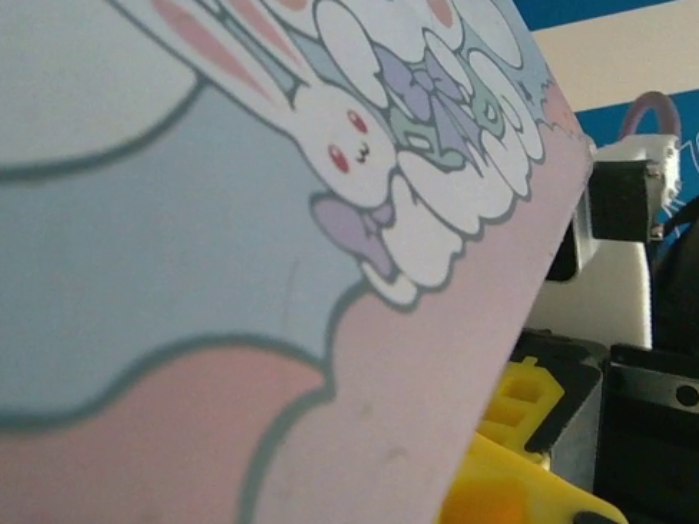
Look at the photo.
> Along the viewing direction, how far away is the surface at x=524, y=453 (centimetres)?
Roughly 12.4cm.
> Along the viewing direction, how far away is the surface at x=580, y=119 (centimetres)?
Roughly 68.5cm from the viewpoint.
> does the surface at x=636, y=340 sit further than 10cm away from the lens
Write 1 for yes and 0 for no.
1
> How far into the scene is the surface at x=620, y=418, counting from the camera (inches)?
It's roughly 6.6in from the lens.
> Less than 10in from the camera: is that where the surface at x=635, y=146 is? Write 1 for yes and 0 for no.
1
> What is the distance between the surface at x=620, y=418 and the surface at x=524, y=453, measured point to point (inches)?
Looks like 2.4in.
